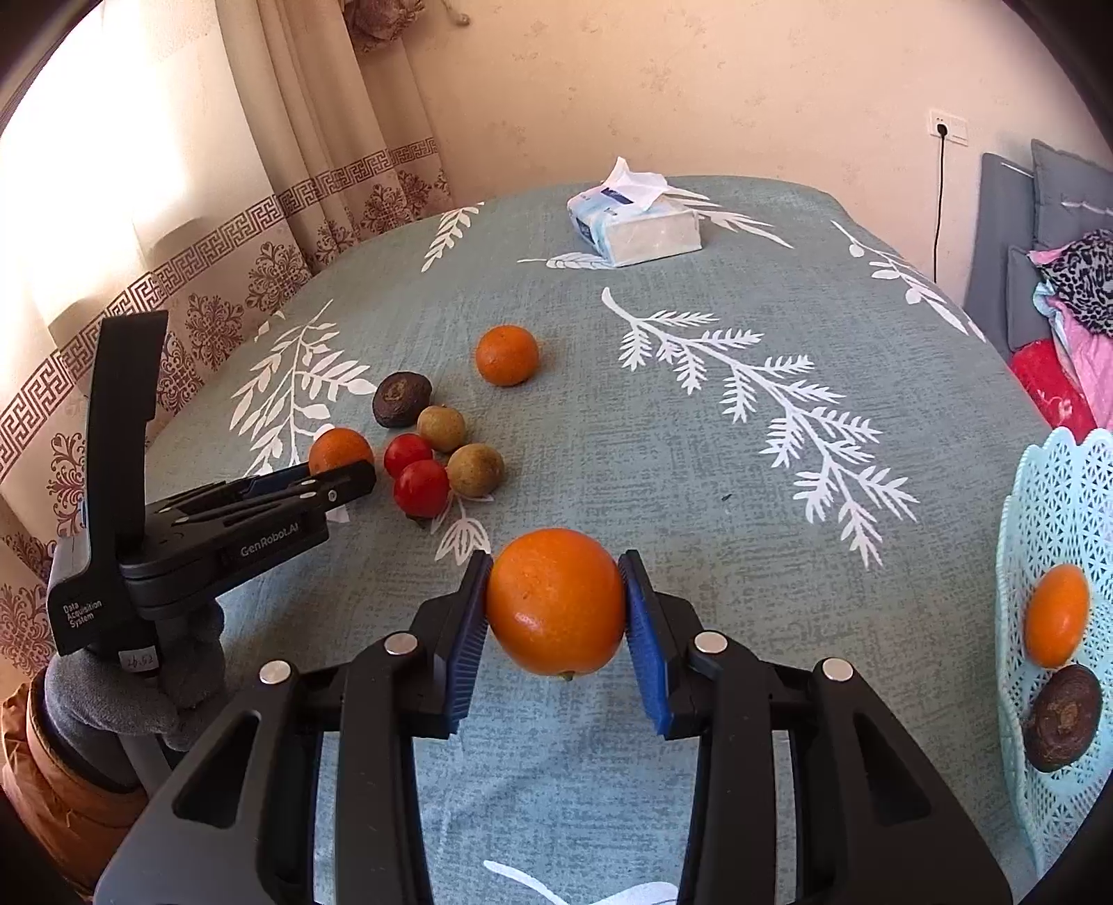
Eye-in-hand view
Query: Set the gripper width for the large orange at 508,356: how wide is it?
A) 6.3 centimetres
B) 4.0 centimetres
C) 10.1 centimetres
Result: B
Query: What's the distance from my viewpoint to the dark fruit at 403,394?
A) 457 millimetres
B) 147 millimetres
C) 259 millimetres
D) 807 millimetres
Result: C
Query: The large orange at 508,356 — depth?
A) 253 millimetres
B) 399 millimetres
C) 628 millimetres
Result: A
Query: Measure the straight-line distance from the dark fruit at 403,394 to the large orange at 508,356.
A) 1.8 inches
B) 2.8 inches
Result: B
